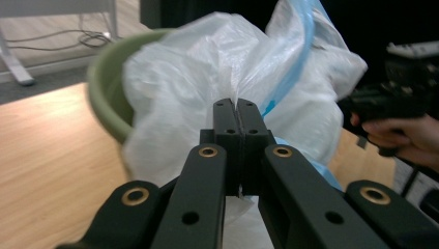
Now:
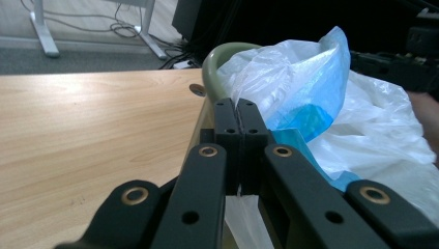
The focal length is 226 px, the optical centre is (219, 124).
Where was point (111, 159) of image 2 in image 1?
[70, 171]
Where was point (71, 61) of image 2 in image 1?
[48, 84]
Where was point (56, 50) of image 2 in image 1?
[30, 77]
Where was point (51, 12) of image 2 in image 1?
[16, 41]
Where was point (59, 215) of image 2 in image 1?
[21, 234]
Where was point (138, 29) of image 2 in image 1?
[107, 35]
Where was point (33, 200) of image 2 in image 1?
out of view
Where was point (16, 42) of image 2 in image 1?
out of view
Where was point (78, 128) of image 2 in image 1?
[33, 150]
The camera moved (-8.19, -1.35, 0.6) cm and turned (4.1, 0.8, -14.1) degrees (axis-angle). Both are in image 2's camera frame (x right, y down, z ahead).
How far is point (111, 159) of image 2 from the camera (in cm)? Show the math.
In image 1: (70, 171)
Lens distortion: small
Corrected for the turn = (70, 171) rotated by (-4.1, -0.8, 14.1) degrees = (55, 149)
Shift in x = 55 - 111 = -56 px
Pixels from centre = 55 - 219 = -164 px
Depth = (focal length · move right - pixels from centre · move ahead) / shift = (226 · (-8.19) - (-164) · 0.6) / (-56) = (-1850.94 - (-98.4)) / (-56) = -1752.54 / (-56) = 31.3 cm
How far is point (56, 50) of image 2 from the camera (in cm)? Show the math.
In image 1: (30, 77)
Lens distortion: small
Corrected for the turn = (30, 77) rotated by (-4.1, -0.8, 14.1) degrees = (43, 49)
Shift in x = 43 - 56 = -13 px
Pixels from centre = 43 - 219 = -176 px
Depth = (focal length · move right - pixels from centre · move ahead) / shift = (226 · (-8.19) - (-176) · 0.6) / (-13) = (-1850.94 - (-105.6)) / (-13) = -1745.34 / (-13) = 134.3 cm
